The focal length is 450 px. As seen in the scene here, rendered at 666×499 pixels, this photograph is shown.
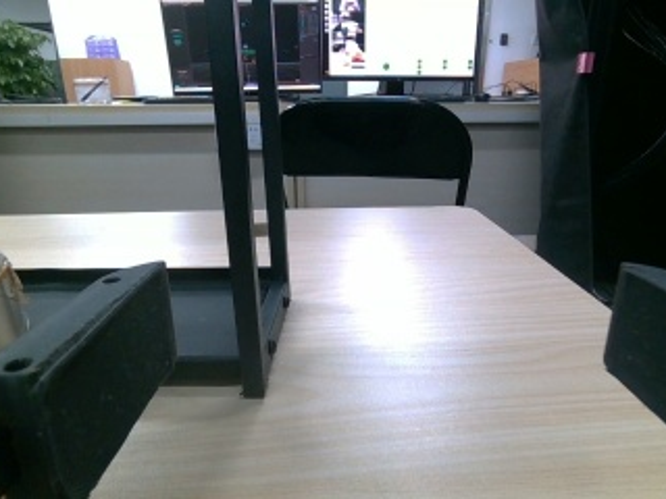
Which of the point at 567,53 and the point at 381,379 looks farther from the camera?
the point at 567,53

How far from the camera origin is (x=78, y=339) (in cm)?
6.4

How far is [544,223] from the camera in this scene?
1.359m

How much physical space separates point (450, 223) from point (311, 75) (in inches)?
60.63

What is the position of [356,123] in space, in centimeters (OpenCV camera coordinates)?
(5.2, -27.2, 98.0)

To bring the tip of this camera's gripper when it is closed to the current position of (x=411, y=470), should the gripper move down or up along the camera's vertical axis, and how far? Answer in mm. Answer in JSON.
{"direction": "down", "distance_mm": 79}

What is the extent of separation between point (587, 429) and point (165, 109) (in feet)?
5.405

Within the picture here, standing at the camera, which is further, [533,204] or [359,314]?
[533,204]

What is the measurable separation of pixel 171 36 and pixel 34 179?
29.84 inches

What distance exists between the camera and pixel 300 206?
1.665 metres

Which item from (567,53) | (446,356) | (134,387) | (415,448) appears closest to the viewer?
(134,387)

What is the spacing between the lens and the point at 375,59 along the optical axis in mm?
1785

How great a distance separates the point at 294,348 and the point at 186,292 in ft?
0.372

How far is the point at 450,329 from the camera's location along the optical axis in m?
0.282

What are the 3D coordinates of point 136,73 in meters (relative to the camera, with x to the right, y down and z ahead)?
(-1.680, -1.506, 3.919)

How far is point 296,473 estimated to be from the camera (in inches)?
6.88

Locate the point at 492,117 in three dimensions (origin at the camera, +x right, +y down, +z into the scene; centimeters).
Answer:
(56.7, -47.1, 159.9)

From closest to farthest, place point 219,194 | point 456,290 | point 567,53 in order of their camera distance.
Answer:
1. point 456,290
2. point 567,53
3. point 219,194

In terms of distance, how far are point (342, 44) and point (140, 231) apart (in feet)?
4.901

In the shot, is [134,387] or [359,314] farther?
[359,314]

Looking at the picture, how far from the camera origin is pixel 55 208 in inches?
66.35

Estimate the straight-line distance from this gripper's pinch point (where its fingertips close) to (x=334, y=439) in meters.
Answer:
0.109

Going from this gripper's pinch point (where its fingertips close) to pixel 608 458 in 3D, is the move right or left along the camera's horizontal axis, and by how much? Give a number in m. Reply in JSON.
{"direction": "right", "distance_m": 0.098}

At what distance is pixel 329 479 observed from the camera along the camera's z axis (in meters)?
0.172

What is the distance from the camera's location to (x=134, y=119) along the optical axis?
1588mm

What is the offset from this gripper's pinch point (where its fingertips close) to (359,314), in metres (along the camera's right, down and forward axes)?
(0.006, 0.037, 0.192)

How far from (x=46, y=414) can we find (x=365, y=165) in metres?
1.005
